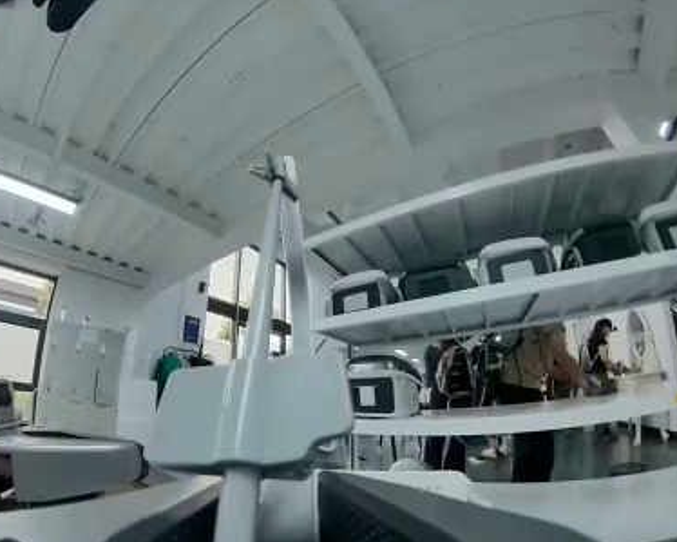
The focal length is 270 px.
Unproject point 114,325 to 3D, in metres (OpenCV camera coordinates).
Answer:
(-2.814, 0.577, 2.708)

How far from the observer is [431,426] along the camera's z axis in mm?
752

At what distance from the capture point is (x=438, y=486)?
36.7cm

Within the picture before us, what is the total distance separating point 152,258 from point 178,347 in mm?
1325

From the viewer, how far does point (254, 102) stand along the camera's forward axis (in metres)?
1.604

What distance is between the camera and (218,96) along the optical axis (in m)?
1.510

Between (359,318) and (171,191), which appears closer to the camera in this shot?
(359,318)

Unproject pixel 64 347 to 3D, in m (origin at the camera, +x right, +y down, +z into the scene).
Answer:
(-2.870, 0.663, 1.930)

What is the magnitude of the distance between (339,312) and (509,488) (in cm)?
111.5

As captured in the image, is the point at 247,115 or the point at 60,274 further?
the point at 60,274

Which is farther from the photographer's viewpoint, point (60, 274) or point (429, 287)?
point (60, 274)

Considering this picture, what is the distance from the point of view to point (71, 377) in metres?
1.890

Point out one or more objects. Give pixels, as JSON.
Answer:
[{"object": "white clothes hanger", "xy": [259, 412]}]

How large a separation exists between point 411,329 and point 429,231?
1.544 feet

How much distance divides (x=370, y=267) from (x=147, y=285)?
3196mm

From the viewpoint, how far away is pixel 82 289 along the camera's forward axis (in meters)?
2.499

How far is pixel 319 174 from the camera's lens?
224.5cm

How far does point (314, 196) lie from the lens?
2.256 metres
